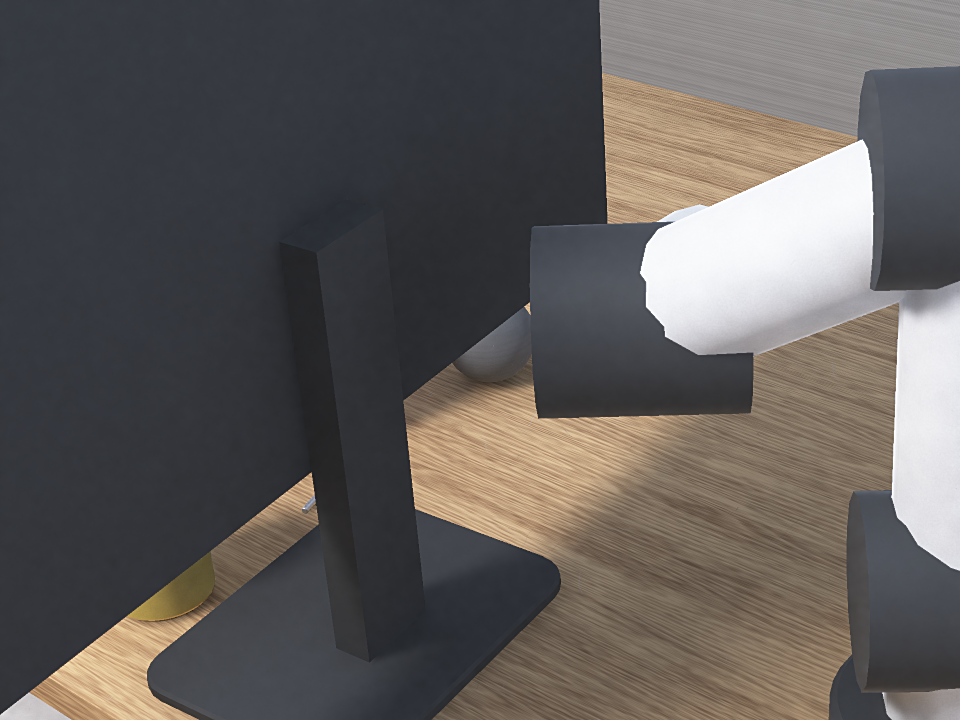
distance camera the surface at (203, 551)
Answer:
Approx. 971 mm.
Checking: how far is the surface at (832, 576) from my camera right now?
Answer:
Approx. 1136 mm.
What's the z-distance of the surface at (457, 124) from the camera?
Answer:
Approx. 1063 mm.
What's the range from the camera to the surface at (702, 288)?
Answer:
Approx. 904 mm.
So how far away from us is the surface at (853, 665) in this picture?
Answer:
Approx. 1013 mm.
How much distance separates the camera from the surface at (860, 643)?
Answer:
Approx. 943 mm.
